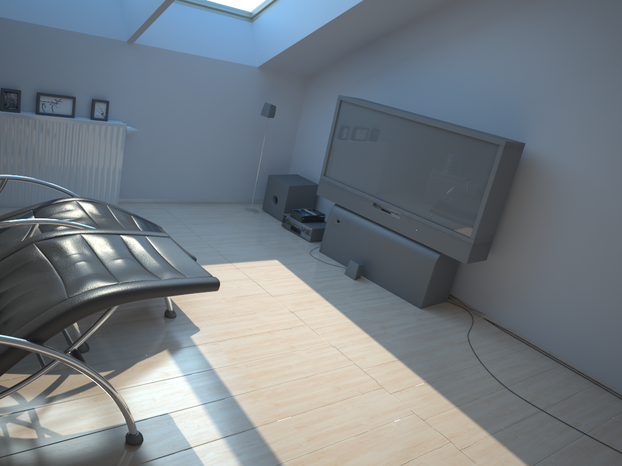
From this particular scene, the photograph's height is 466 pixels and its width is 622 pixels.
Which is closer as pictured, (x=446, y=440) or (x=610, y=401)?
(x=446, y=440)

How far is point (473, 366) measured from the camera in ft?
11.9

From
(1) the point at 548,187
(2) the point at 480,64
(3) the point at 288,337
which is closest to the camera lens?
(3) the point at 288,337

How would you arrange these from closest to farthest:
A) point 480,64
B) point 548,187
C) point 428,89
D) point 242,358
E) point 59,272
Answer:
point 59,272, point 242,358, point 548,187, point 480,64, point 428,89

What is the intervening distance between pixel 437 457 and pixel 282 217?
3481mm

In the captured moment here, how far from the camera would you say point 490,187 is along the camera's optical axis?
12.8 ft

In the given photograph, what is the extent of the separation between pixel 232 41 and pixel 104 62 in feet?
4.43

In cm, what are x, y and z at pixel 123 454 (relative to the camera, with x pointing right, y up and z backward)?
(-78, -93, -225)

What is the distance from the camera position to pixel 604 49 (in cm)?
365

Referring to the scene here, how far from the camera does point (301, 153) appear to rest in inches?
245

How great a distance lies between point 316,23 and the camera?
4886 millimetres

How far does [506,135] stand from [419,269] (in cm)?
126

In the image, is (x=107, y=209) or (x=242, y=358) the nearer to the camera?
(x=242, y=358)

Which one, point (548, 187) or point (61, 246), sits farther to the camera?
point (548, 187)

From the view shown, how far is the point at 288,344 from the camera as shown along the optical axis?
3376 millimetres

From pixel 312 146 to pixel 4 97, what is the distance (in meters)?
3.03

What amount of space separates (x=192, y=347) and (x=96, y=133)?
8.40ft

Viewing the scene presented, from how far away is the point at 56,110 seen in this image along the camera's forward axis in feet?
15.0

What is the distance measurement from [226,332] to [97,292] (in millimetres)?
1398

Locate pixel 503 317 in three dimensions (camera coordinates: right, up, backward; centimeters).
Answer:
(154, -67, -430)

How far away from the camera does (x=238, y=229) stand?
526 cm

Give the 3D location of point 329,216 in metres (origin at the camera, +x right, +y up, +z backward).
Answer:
(0.17, 0.15, -5.03)

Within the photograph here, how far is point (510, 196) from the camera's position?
4.22 m
